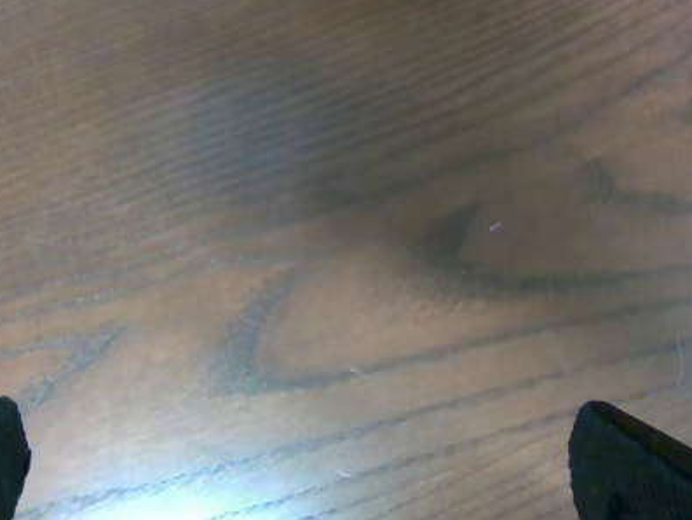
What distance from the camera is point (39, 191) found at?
0.753 feet

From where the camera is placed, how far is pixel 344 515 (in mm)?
225

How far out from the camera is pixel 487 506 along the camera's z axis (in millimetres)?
230

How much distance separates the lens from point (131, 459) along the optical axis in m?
0.222

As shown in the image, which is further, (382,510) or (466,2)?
(466,2)

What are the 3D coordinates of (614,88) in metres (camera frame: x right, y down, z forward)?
(0.115, -0.074, 0.252)

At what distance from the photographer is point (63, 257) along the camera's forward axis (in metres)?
0.228

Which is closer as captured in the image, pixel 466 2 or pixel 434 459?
pixel 434 459

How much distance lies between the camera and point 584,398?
0.780 ft

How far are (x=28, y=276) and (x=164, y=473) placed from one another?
0.325 feet

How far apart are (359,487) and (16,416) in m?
0.162

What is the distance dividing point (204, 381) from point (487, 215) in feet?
0.443

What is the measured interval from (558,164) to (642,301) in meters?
0.065

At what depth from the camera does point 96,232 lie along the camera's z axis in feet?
0.753

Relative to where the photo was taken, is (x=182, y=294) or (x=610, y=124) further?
(x=610, y=124)

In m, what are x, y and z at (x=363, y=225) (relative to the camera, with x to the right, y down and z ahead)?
(0.007, -0.014, 0.238)

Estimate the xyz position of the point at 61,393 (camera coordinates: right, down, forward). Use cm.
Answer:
(-11.6, 5.5, 22.2)

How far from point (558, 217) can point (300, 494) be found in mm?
154

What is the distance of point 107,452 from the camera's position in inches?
8.71

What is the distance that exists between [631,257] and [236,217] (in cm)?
16.4

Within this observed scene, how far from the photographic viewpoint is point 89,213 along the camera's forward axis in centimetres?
23.0
